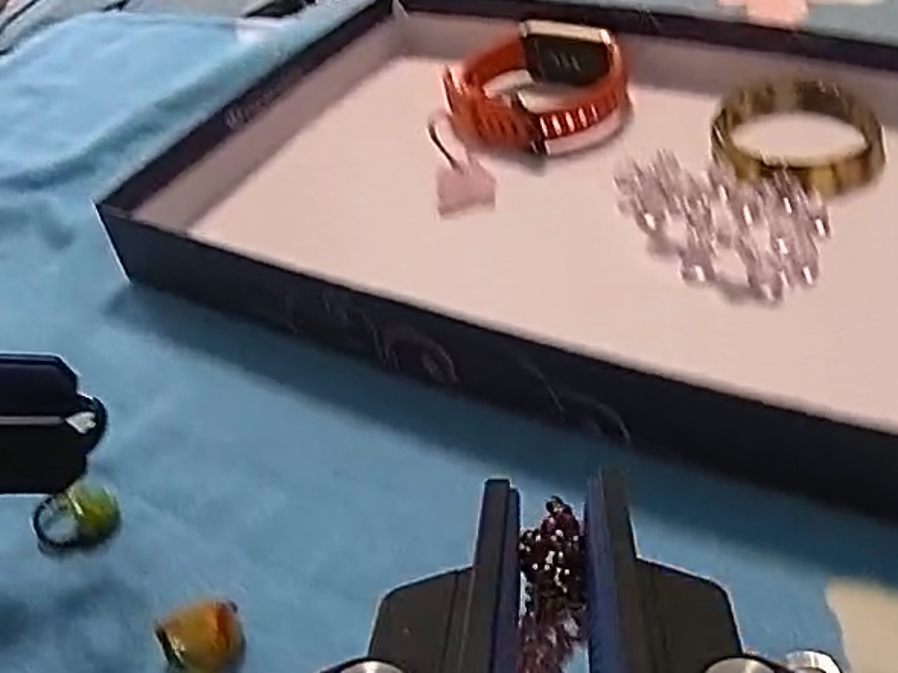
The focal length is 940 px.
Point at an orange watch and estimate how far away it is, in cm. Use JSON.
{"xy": [568, 58], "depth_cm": 36.7}
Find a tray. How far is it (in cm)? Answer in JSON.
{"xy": [889, 389], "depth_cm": 23.3}
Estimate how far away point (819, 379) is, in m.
0.24
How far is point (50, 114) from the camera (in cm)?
43.8
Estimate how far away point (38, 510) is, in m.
0.23
